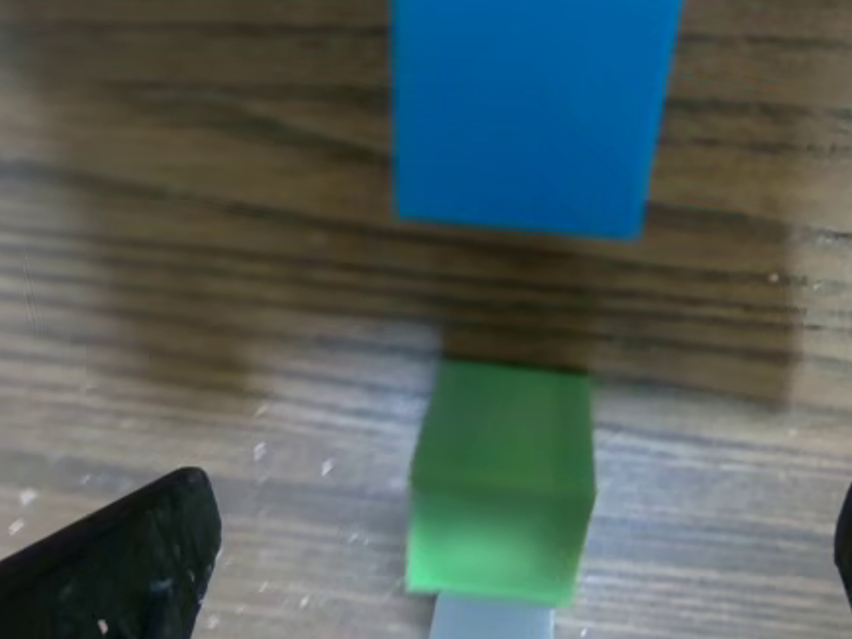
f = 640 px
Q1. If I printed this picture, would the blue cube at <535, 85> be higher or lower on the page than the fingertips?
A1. higher

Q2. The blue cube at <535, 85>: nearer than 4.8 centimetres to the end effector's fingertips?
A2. no

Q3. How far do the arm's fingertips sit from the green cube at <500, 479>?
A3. 1.5 centimetres

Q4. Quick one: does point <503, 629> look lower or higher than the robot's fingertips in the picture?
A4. lower

